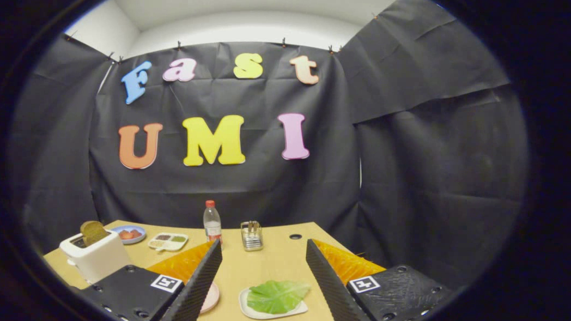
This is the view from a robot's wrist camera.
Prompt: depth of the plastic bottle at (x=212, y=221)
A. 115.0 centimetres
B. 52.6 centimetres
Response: B

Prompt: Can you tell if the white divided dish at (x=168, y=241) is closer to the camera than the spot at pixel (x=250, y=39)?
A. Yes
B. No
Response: A

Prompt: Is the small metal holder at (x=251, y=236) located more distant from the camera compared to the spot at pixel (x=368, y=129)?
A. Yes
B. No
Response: B

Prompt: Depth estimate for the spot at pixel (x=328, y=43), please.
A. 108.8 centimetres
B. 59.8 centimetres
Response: A

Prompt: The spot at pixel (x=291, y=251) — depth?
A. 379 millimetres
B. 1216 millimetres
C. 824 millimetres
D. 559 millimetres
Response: D

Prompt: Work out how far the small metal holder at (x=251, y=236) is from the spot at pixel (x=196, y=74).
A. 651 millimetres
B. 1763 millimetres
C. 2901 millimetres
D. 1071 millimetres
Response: D

